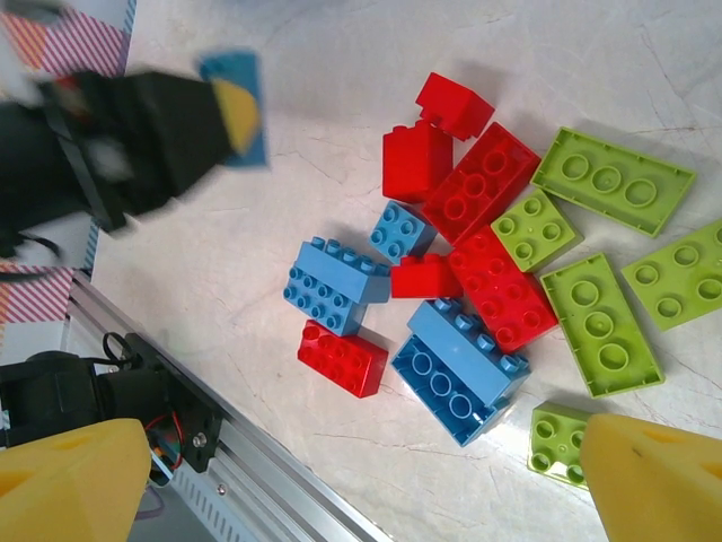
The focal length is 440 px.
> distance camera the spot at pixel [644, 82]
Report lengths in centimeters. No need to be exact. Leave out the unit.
21
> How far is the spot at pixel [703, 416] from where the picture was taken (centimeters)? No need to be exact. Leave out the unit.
19
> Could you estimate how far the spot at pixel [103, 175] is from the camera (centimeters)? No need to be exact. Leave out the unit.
18
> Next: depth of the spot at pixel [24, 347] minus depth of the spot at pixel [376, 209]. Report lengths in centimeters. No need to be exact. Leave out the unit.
33
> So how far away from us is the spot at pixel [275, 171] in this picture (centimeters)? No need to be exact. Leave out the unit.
38
